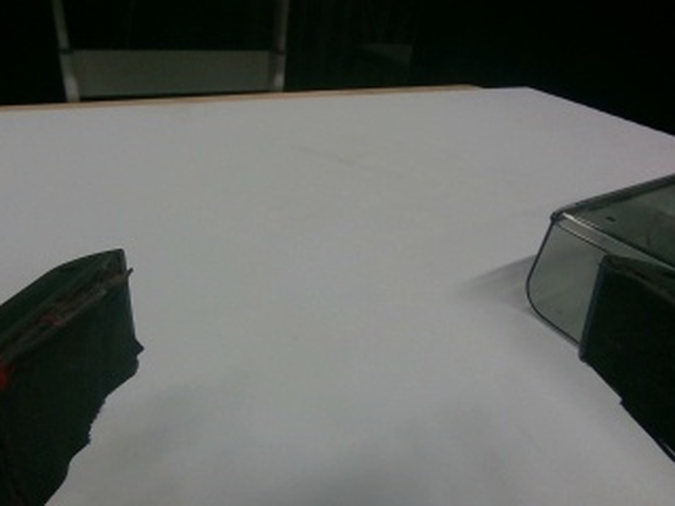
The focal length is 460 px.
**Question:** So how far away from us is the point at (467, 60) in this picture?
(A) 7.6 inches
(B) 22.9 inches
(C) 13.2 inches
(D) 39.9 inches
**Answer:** D

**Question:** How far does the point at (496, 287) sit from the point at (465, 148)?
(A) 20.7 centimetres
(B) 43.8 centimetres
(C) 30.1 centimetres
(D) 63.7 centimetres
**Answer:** A

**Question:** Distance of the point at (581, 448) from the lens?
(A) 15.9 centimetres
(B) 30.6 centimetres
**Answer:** A

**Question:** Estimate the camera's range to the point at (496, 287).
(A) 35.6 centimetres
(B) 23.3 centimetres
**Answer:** B

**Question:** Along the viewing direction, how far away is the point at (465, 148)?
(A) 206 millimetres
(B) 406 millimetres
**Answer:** B

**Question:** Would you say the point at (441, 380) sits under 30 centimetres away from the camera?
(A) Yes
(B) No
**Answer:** A

